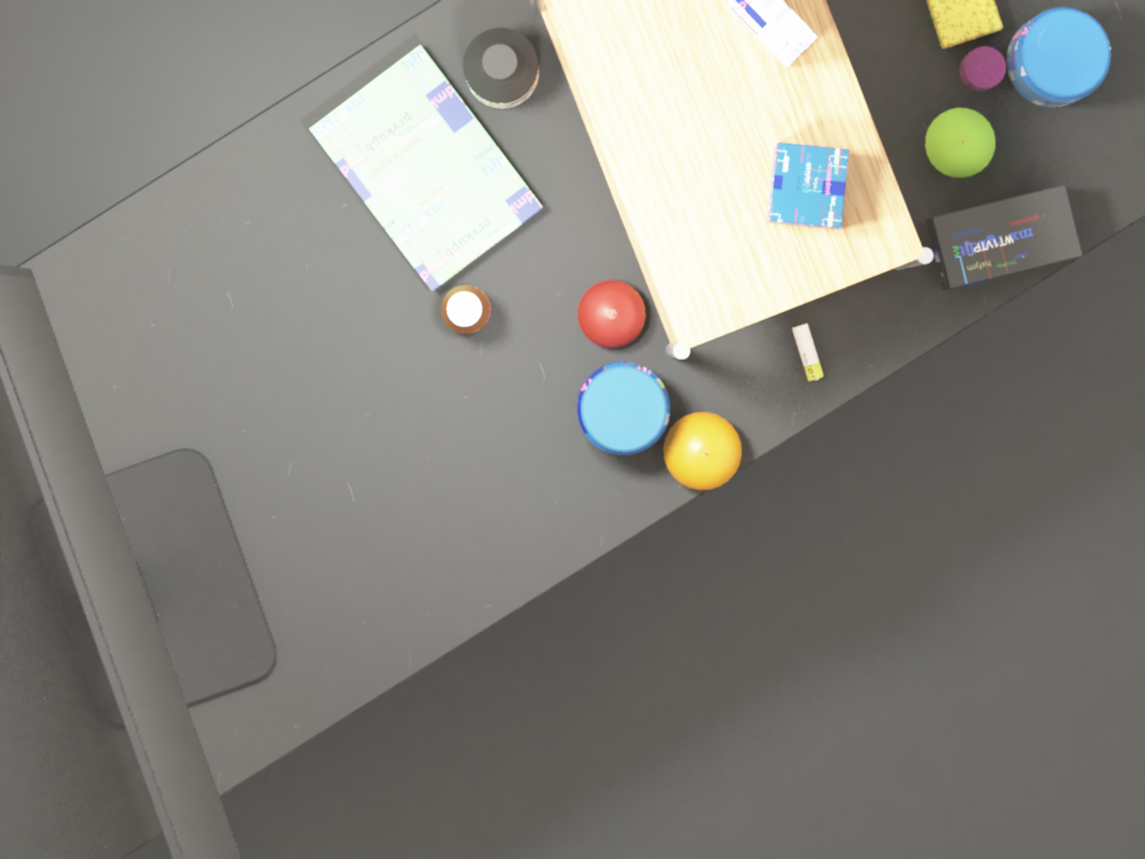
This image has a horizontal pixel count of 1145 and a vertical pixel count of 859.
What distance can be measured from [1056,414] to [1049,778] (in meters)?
0.39

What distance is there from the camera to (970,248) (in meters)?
3.62

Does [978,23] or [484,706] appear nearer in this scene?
[978,23]

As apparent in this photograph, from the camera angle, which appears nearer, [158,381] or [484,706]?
[158,381]

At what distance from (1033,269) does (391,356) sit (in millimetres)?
582

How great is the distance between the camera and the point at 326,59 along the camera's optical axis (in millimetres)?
4356

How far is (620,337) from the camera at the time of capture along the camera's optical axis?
3.64 m

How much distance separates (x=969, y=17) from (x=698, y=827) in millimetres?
1092

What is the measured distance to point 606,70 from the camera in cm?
340.1

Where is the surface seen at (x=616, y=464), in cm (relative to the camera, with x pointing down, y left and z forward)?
(3.1, -4.0, 369.1)

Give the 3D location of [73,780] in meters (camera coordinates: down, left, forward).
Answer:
(0.316, 0.449, 3.697)

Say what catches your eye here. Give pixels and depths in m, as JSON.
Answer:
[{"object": "jar", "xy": [1058, 57], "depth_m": 3.576}, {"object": "box", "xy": [807, 185], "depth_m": 3.346}]

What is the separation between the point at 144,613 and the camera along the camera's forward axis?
3.52 meters

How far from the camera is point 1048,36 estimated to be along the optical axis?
11.732 feet

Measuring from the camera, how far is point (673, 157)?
11.163 ft

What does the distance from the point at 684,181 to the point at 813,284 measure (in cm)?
13.7

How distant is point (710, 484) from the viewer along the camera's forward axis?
11.951 ft

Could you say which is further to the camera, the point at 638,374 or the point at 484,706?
the point at 484,706
